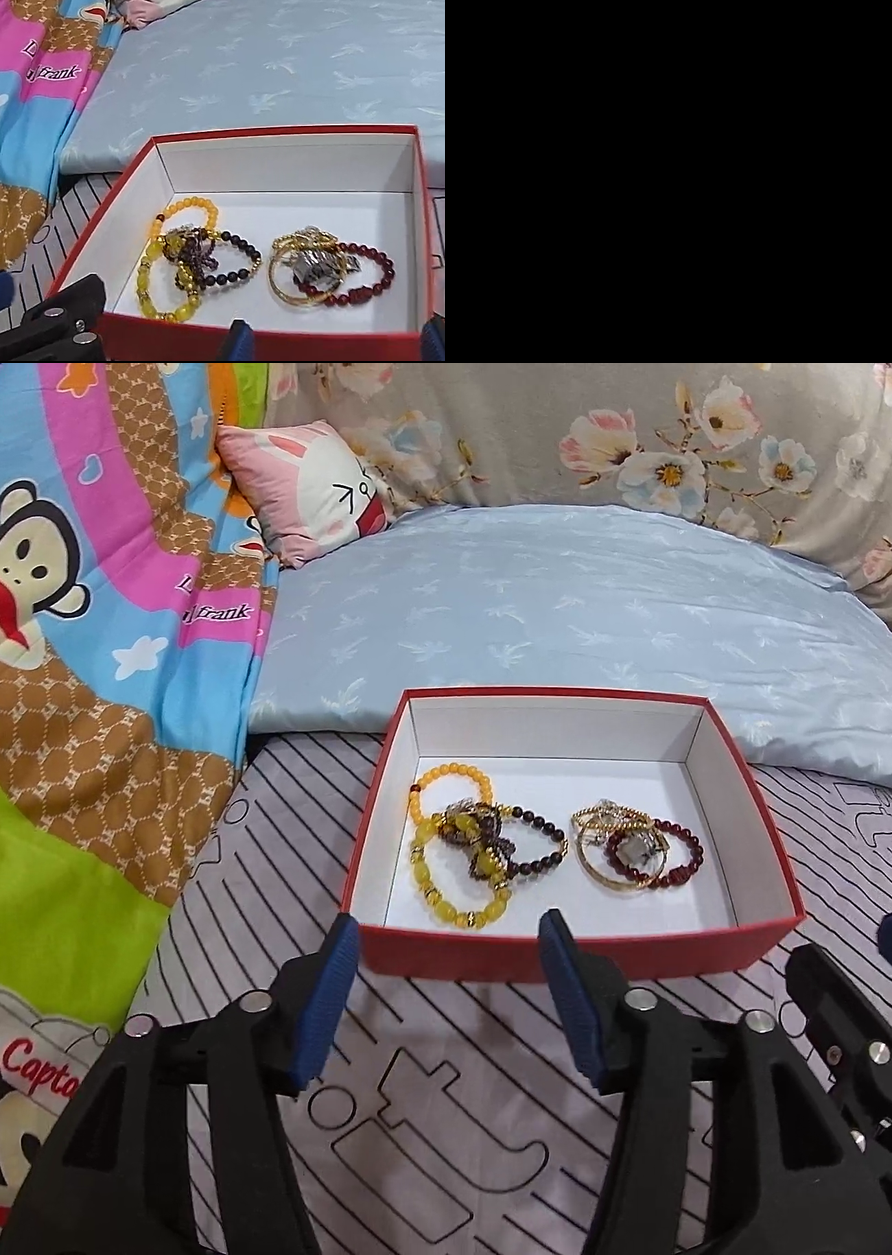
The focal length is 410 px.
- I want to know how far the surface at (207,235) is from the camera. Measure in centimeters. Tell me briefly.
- Close to 32.4 cm.
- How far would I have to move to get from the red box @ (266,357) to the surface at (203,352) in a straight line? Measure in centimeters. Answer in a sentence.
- I get 3.6 cm.
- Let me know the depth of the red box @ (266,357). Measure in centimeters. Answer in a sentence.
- I'd estimate 19.9 cm.
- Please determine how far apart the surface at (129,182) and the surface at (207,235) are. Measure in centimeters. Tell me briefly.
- Somewhere around 7.9 cm.
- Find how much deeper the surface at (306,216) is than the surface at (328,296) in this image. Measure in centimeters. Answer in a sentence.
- The surface at (306,216) is farther by 7.5 cm.
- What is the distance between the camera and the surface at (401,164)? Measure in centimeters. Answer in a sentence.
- It's roughly 30.8 cm from the lens.
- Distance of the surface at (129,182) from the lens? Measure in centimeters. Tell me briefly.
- Close to 33.9 cm.
